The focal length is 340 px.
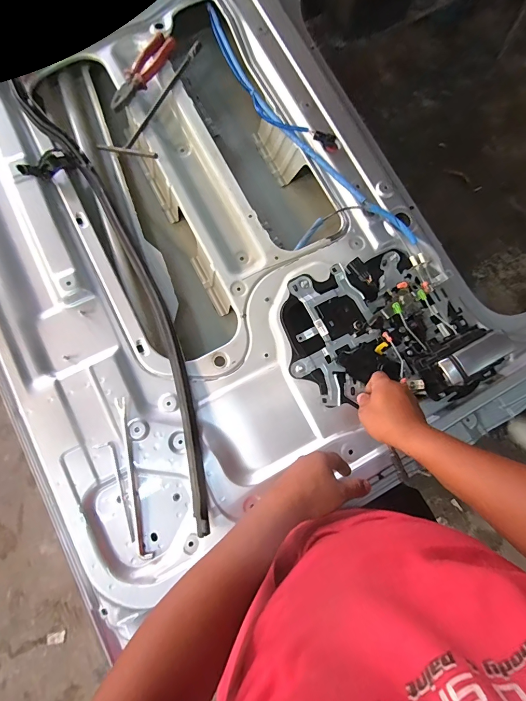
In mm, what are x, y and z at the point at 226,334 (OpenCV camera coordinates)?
(-72, -33, 688)

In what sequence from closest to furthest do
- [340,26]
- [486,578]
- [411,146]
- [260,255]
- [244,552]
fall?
1. [486,578]
2. [244,552]
3. [260,255]
4. [340,26]
5. [411,146]

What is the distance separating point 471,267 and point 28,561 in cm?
208.9

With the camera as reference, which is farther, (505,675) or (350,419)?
(350,419)

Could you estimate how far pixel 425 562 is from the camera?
272 millimetres

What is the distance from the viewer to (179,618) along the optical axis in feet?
1.016

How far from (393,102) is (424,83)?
135 millimetres

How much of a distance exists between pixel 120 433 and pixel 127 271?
302 millimetres

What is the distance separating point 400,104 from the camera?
5.209 ft

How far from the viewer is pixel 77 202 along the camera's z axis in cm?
67.0

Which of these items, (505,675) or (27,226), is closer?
(505,675)

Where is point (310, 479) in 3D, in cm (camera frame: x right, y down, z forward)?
(6.0, 16.5, 43.7)

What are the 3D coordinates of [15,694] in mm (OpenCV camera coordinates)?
(-811, 1129, 1126)

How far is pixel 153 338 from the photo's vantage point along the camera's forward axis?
63.4 centimetres

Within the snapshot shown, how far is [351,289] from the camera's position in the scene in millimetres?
626

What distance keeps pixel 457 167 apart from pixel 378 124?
464mm

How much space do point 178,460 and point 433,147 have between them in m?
1.784

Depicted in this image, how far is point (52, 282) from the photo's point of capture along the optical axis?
24.45 inches

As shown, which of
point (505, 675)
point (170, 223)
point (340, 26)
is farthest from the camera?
point (340, 26)

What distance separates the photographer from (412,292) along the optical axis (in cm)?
63.0

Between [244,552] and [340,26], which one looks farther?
[340,26]

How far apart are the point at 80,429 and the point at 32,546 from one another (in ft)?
3.355

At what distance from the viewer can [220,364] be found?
611 millimetres
